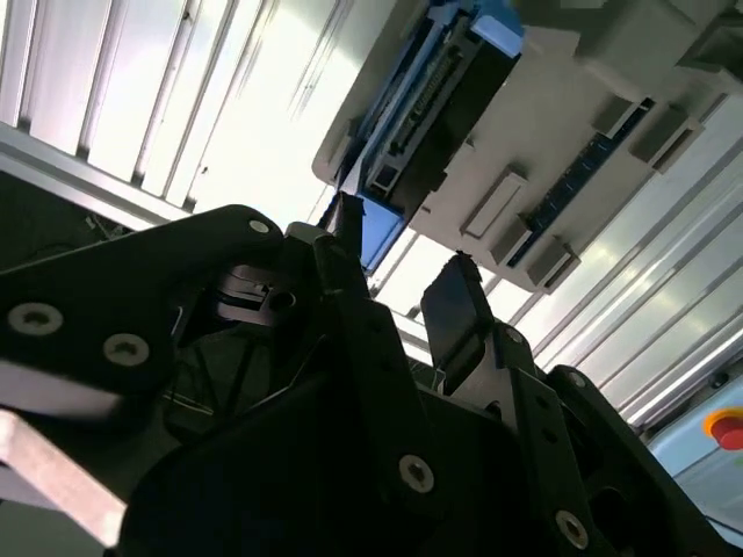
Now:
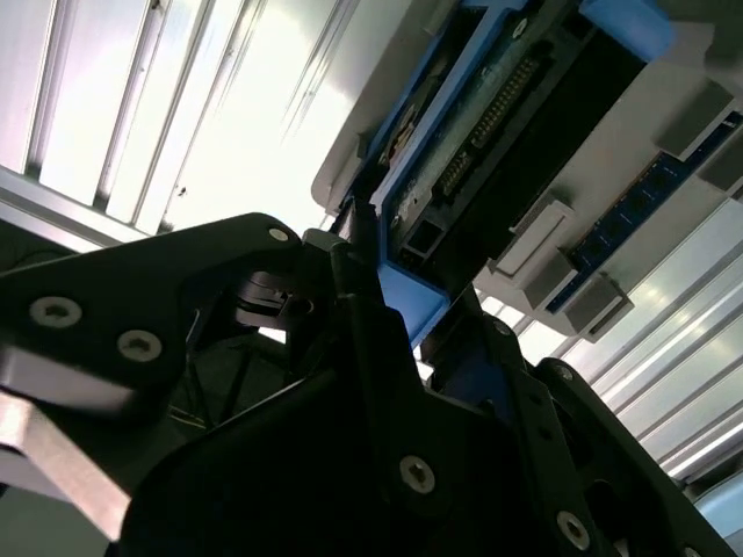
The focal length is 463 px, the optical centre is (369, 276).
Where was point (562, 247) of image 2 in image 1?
[521, 213]
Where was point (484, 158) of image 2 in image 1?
[422, 120]
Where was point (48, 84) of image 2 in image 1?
[98, 81]
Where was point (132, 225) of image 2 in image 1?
[163, 198]
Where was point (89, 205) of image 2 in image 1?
[128, 182]
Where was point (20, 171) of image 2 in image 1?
[72, 153]
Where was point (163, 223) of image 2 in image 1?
[188, 197]
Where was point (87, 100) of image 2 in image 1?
[129, 94]
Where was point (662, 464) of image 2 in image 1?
[622, 411]
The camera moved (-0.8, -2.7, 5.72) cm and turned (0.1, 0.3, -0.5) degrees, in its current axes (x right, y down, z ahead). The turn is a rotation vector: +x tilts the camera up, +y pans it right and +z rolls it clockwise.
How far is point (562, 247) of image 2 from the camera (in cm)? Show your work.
Match in image 1: (521, 213)
Lens distortion: small
Without the rotation = (521, 213) rotated by (-0.1, -0.3, 0.5) degrees = (519, 215)
Parallax in x = 519 - 562 = -43 px
Pixels from centre = 519 - 369 = 150 px
Depth = (focal length * move right - pixels from centre * move ahead) / parallax = (463 * (-0.8) - 150 * 5.72) / (-43) = (-370.4 - 858) / (-43) = -1228.4 / (-43) = 28.6 cm
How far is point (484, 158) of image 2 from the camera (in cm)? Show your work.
Match in image 1: (422, 120)
Lens distortion: small
Without the rotation = (422, 120) rotated by (-0.1, -0.3, 0.5) degrees = (421, 121)
Parallax in x = 421 - 484 = -63 px
Pixels from centre = 421 - 369 = 52 px
Depth = (focal length * move right - pixels from centre * move ahead) / parallax = (463 * (-0.8) - 52 * 5.72) / (-63) = (-370.4 - 297.44) / (-63) = -667.84 / (-63) = 10.6 cm
